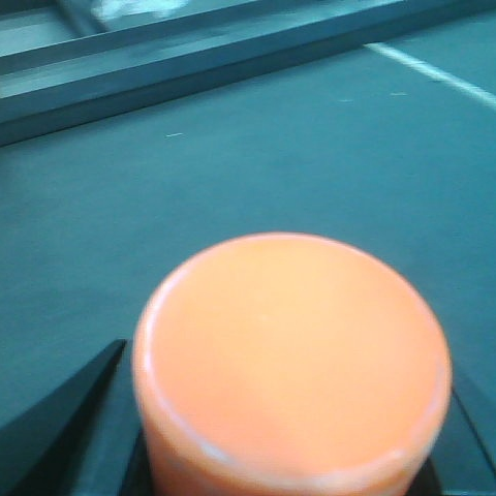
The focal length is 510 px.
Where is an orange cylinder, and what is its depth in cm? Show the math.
Location: (291, 341)
Endpoints: (132, 364), (451, 364)
Span in pixels = 451 - 132 = 319 px
True span: about 5.4 cm
Distance from the camera = focal length * true span / span in pixels = 510 * 5.4 / 319 = 8.6 cm
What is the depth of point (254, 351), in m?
0.09
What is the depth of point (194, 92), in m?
0.92
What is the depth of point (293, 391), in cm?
8.2
